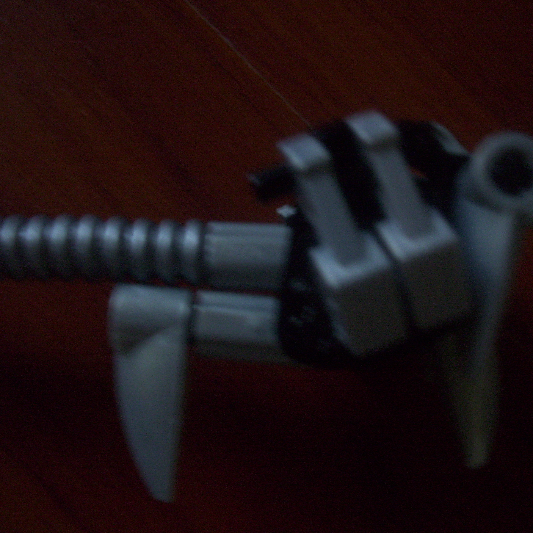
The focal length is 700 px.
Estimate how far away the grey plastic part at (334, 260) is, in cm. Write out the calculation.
Edges: (309, 135), (376, 351)
Physical size ≈ 2.4 cm
Apparent size = sqrt((376 - 309)^2 + (351 - 135)^2) = 226 px
Depth = focal length * physical size / apparent size = 700 * 2.4 / 226 = 7.4 cm
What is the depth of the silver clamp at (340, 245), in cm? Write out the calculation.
Edges: (307, 136), (378, 351)
Physical size ≈ 2.4 cm
Apparent size = sqrt((378 - 307)^2 + (351 - 136)^2) = 226 px
Depth = focal length * physical size / apparent size = 700 * 2.4 / 226 = 7.4 cm
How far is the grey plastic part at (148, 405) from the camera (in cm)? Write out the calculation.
Edges: (173, 288), (155, 498)
Physical size ≈ 2.2 cm
Apparent size = sqrt((173 - 155)^2 + (498 - 288)^2) = 211 px
Depth = focal length * physical size / apparent size = 700 * 2.2 / 211 = 7.3 cm
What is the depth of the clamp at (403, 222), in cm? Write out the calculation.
Edges: (367, 112), (452, 321)
Physical size ≈ 2.5 cm
Apparent size = sqrt((452 - 367)^2 + (321 - 112)^2) = 226 px
Depth = focal length * physical size / apparent size = 700 * 2.5 / 226 = 7.7 cm
